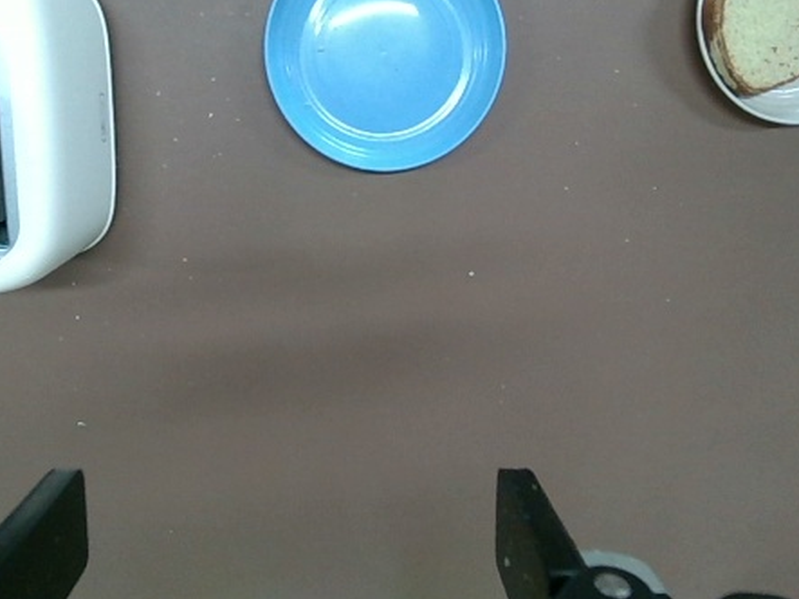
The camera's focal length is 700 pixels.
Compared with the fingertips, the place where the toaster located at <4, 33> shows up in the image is higher.
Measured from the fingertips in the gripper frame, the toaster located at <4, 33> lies 19.2 cm to the left, 15.2 cm up and 26.8 cm forward.
